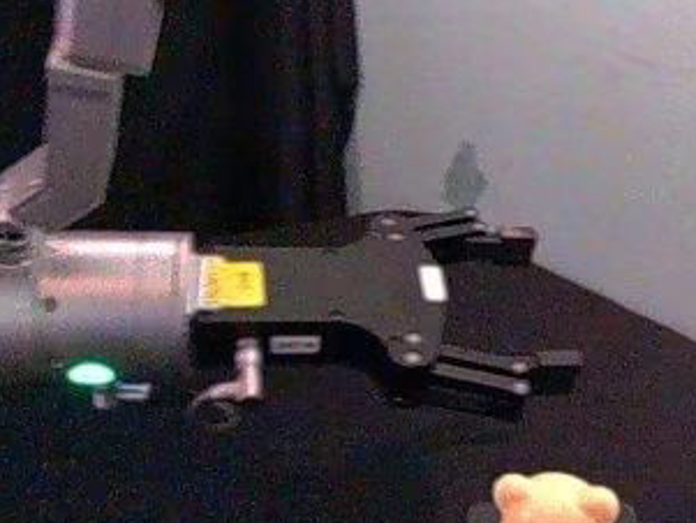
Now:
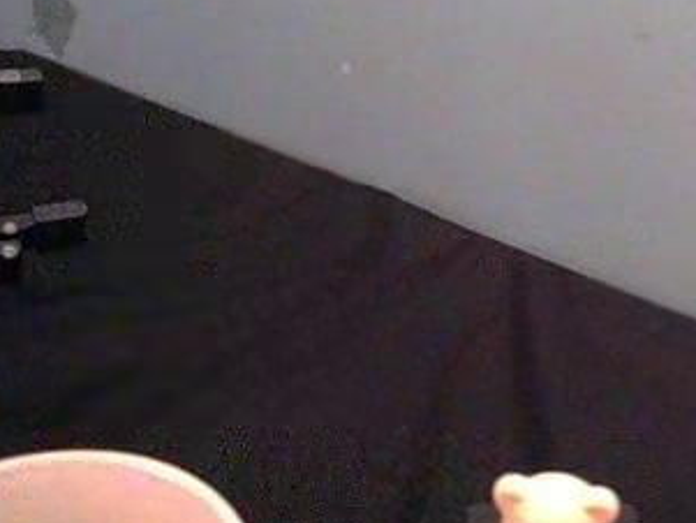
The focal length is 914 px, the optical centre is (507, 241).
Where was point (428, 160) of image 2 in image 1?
out of view
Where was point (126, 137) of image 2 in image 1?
[527, 300]
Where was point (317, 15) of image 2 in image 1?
out of view
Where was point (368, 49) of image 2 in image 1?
out of view
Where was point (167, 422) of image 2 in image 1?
out of view
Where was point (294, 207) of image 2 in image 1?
out of view
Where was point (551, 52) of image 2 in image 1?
out of view
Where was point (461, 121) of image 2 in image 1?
out of view
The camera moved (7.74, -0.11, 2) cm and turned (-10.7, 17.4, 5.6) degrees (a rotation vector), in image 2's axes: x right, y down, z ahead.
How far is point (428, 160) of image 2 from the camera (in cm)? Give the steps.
Same point in image 1: out of view, so can't triangulate
Depth by eye ≈ 57.2 cm
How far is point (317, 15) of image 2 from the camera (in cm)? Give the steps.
Same point in image 1: out of view, so can't triangulate
Depth by eye ≈ 57.6 cm
